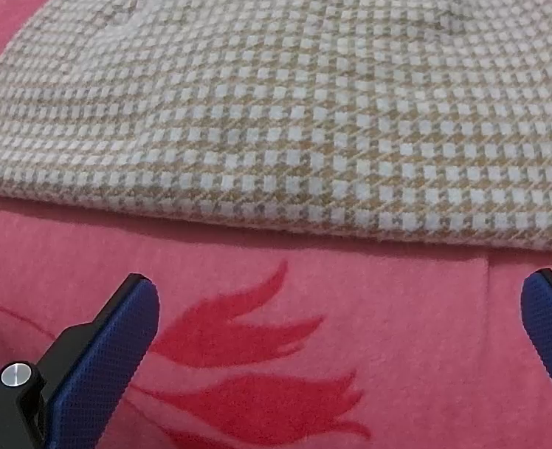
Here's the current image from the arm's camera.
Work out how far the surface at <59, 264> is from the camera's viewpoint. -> 24.9 centimeters
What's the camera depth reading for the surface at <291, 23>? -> 26.3 centimeters
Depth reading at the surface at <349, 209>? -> 21.7 centimeters
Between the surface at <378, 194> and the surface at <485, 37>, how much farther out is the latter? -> 3.9 centimeters
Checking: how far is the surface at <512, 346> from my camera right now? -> 18.4 centimeters
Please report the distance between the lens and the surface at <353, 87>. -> 24.2 centimeters
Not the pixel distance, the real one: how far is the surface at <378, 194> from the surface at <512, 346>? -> 9.9 centimeters
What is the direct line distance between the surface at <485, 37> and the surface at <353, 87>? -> 10.5 centimeters
